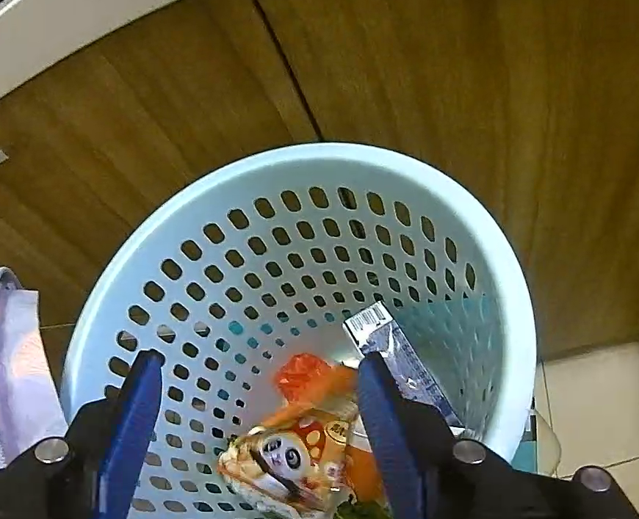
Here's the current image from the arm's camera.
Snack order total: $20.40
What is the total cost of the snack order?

The snack order costs $20.40 in total.

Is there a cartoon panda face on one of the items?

Yes, one of the packages has a cartoon panda face on it.

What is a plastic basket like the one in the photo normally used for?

Holding or carrying things

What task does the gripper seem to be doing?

Putting items in or taking them out of a basket

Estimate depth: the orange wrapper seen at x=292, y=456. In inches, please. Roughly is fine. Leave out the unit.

12

